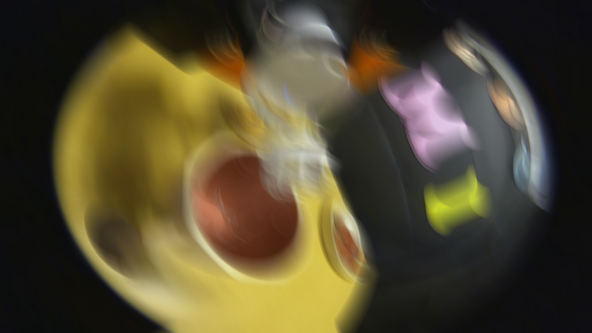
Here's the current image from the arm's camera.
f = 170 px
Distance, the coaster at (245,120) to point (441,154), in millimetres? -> About 693 millimetres
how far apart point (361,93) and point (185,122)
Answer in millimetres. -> About 619 millimetres
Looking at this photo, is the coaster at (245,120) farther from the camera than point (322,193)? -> No
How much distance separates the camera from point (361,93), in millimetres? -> About 573 millimetres
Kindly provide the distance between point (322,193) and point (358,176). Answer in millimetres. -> About 260 millimetres
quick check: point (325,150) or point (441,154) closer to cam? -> Point (325,150)
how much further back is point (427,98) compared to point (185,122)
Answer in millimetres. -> About 272 millimetres
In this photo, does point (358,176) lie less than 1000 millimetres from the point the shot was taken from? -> Yes
